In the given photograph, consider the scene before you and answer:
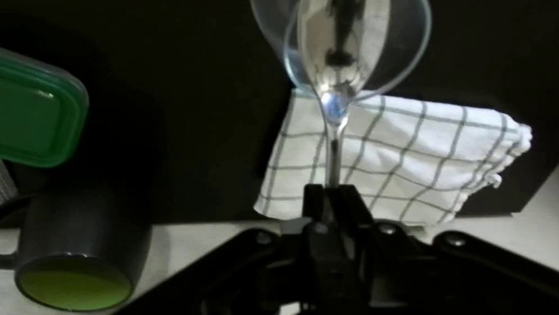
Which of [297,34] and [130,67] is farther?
[130,67]

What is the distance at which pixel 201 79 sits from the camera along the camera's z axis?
0.324m

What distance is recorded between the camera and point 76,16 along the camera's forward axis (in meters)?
0.276

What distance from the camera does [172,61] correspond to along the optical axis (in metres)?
0.309

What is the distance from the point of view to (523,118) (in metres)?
0.402

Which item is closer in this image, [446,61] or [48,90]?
[48,90]

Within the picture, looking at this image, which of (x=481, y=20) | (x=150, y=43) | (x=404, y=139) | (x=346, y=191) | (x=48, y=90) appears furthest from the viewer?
(x=404, y=139)

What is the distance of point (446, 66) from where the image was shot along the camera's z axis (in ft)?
1.141

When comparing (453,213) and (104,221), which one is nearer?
(104,221)

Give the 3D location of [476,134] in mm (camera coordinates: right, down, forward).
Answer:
(173, -20, 374)

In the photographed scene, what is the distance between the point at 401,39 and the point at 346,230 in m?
0.079

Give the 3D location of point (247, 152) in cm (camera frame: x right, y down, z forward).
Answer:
(-3.0, -0.4, 38.6)

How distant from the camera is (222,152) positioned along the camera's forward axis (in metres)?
0.381

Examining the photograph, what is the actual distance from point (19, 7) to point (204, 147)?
17.6 cm

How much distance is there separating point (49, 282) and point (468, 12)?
1.237 ft

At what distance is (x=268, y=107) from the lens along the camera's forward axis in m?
0.352

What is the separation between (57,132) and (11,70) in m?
0.055

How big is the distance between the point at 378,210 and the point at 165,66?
265 millimetres

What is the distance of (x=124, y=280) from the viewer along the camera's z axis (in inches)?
12.27

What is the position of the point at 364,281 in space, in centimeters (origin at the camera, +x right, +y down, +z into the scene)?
(2.7, 3.9, 13.0)

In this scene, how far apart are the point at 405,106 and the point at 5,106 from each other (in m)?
0.310

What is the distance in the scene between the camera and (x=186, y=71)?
31.7 centimetres

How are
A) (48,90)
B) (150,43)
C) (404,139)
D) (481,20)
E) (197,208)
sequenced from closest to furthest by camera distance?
(48,90) → (150,43) → (481,20) → (404,139) → (197,208)
